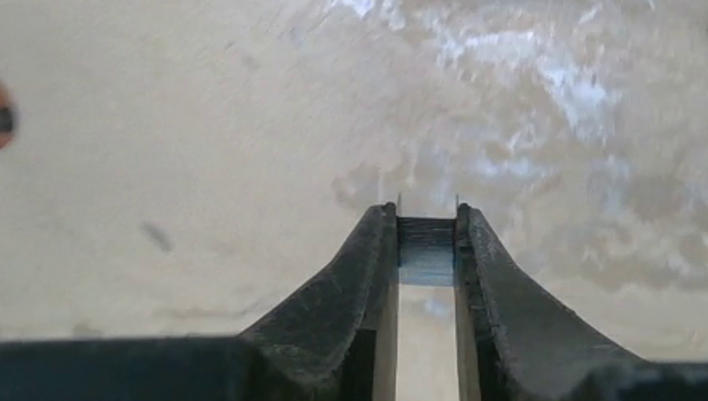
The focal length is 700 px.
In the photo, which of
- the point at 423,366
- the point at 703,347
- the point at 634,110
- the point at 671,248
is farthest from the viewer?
the point at 423,366

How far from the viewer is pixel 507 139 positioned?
214 mm

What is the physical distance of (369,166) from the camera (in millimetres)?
234

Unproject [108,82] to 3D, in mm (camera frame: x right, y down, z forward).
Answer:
(-81, -40, 241)

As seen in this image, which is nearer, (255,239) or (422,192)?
(422,192)

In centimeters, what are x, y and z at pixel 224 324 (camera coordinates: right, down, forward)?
(-5.2, 5.0, 30.0)

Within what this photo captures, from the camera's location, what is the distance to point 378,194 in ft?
0.79

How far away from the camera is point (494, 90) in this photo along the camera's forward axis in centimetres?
20.5

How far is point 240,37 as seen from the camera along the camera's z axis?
0.22 m

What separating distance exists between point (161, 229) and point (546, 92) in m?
0.15

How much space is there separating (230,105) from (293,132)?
0.02 metres

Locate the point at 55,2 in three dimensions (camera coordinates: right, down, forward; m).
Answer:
(-0.094, -0.063, 0.227)

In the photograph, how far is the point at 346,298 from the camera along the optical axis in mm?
96

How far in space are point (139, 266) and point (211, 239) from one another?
0.128 ft

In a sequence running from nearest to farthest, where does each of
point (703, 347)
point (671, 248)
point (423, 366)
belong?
point (671, 248)
point (703, 347)
point (423, 366)

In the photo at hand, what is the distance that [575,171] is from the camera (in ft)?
0.70

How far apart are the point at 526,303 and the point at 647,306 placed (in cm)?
16.9

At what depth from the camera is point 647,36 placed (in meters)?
0.18

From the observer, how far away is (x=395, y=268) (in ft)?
0.39

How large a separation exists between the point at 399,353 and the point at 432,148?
0.10m

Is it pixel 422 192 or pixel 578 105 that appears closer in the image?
pixel 578 105

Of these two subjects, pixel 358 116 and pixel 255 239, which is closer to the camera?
pixel 358 116

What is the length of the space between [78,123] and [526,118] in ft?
0.51
